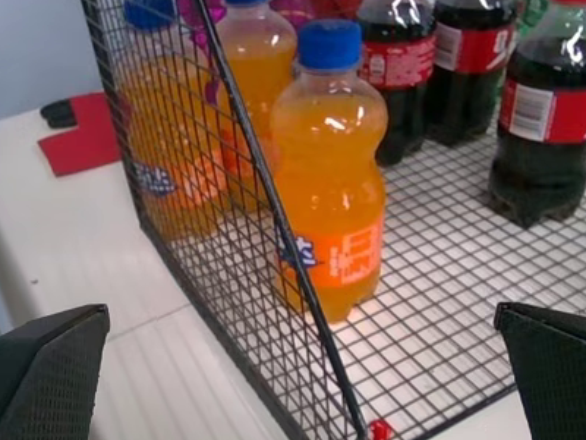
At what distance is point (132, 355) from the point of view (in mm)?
314

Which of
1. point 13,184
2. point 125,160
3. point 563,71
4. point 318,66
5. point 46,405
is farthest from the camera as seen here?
point 13,184

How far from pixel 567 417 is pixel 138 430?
0.766 feet

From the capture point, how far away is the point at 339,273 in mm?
302

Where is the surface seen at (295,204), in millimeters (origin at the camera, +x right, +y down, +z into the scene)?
(1, -7, 287)

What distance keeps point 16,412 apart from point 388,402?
0.24m

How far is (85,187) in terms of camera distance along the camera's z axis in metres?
0.47

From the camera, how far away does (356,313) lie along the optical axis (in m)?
0.33

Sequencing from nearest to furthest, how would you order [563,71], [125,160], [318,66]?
[318,66]
[563,71]
[125,160]

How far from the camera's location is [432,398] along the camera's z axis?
0.28 meters

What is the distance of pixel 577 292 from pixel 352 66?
189mm

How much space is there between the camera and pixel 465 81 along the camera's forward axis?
0.44 metres

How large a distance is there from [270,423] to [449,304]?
12.7 cm

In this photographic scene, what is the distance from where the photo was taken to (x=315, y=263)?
0.979 ft

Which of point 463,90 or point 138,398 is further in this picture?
point 463,90

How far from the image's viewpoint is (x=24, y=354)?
70 mm

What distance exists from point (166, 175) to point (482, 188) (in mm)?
226

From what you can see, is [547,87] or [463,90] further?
[463,90]

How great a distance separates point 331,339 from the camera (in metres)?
0.19

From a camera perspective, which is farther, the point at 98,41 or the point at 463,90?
the point at 463,90

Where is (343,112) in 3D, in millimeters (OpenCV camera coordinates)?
(22, -48, 266)

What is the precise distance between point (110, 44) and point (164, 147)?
0.07 meters

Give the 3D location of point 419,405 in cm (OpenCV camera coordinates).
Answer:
(6.1, 8.9, 27.6)
